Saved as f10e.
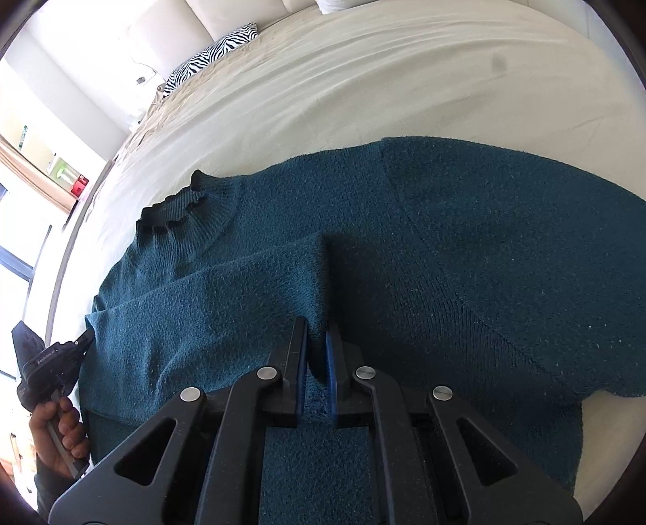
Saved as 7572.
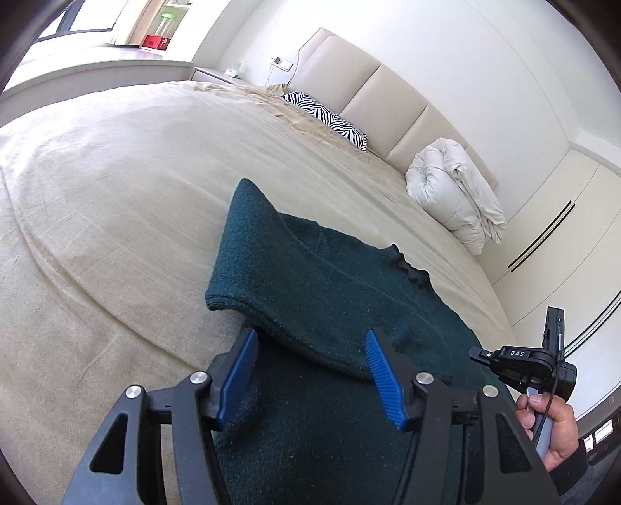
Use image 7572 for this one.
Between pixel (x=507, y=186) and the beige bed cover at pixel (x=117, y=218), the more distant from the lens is pixel (x=507, y=186).
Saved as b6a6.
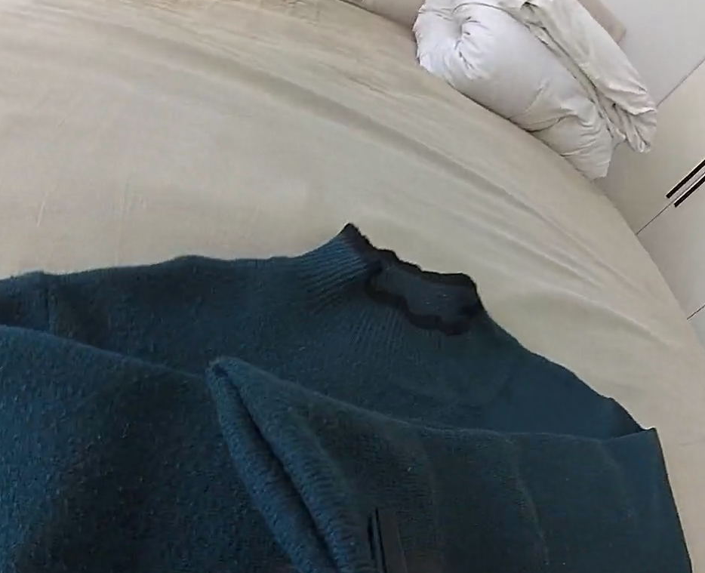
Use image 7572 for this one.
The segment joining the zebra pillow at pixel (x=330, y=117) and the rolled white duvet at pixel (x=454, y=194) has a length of 856 mm.
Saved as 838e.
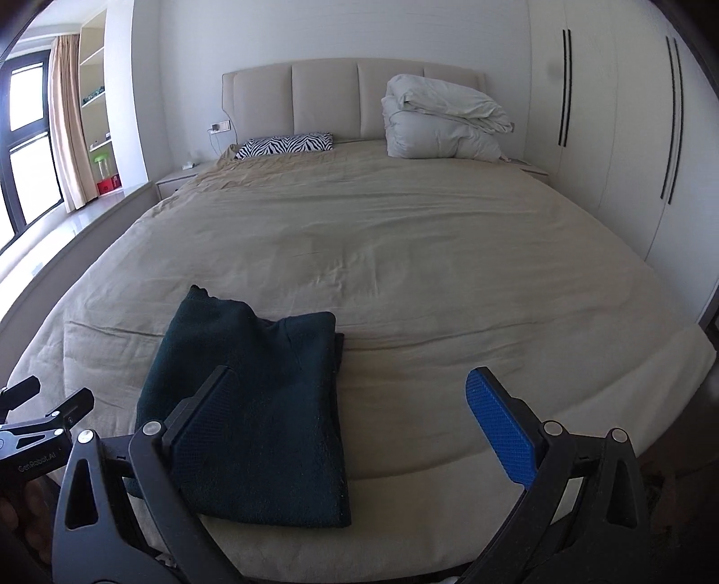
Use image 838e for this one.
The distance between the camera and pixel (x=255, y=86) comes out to 1496 mm.
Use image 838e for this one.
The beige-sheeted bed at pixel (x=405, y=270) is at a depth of 511 mm.
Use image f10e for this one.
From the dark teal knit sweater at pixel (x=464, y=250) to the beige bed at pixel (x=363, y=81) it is 201 mm.
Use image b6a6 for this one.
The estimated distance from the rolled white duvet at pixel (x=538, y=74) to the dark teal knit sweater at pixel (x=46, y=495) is 1213 mm.
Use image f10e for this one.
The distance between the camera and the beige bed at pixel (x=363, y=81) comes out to 200 mm.
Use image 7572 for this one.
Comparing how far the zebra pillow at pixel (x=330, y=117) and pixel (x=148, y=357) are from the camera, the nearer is pixel (x=148, y=357).
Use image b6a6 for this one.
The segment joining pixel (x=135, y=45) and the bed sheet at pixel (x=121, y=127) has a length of 179 mm.
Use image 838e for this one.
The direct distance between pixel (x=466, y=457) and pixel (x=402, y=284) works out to 304 mm.
